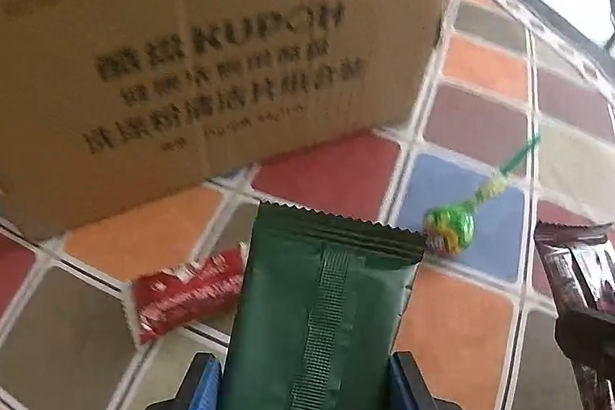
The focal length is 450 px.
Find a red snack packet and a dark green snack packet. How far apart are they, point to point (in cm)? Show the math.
Red snack packet: pixel (183, 297), depth ≈ 17.6 cm
Dark green snack packet: pixel (318, 352), depth ≈ 11.6 cm
Offset in the image plane ≈ 5.3 cm
Depth offset = 17.6 − 11.6 = 6.0 cm
Straight-line distance = √(offset in the image plane² + depth offset²) = √(5.3² + 6.0²) = 8.0 cm
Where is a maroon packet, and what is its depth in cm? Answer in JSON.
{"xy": [578, 264], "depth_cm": 13.9}
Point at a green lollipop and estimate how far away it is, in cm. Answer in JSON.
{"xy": [450, 224], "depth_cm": 19.4}
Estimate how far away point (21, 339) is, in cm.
18.0
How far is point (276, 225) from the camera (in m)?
0.134
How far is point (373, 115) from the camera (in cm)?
23.9
